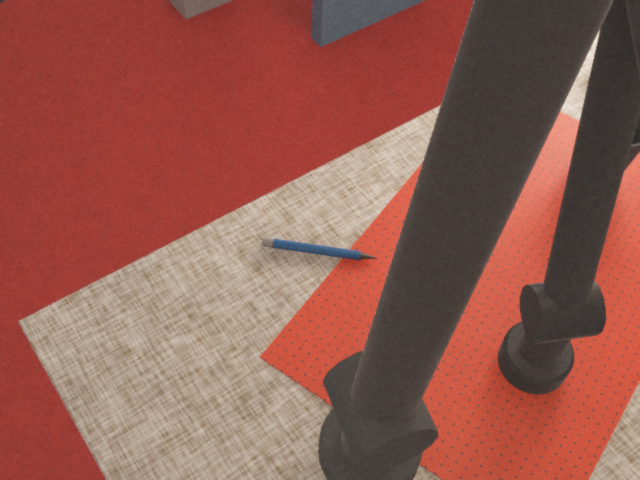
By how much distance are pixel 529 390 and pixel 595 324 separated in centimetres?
12.7

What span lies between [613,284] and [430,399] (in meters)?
0.276

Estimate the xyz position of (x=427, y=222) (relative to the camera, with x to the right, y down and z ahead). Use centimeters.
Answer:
(6.5, -1.1, 50.0)

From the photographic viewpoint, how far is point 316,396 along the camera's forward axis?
0.886m

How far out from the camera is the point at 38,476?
1.765 metres

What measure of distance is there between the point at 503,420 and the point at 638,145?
1.211ft

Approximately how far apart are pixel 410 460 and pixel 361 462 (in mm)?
108

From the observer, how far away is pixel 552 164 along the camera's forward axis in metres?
1.086

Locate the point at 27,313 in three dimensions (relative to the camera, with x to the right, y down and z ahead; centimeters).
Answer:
(-70.6, 17.7, 198.9)

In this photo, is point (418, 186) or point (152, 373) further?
point (152, 373)

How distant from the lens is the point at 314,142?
234.0 cm

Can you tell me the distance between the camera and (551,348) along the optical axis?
2.751ft

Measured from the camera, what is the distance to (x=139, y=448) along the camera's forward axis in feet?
2.773

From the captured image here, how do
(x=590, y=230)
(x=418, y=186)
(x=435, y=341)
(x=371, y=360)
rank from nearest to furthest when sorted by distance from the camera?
(x=418, y=186)
(x=435, y=341)
(x=371, y=360)
(x=590, y=230)

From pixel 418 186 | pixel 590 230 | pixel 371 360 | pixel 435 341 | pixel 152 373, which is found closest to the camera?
pixel 418 186

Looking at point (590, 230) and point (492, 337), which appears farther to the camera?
point (492, 337)

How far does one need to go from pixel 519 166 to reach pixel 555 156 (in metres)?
0.682

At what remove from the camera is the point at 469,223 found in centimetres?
48.3

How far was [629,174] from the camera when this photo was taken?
1081mm

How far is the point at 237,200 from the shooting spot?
2211 mm

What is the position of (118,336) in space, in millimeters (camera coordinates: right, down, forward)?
(-224, 107, 918)

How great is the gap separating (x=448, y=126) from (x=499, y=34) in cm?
7.1

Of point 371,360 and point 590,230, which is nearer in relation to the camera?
point 371,360
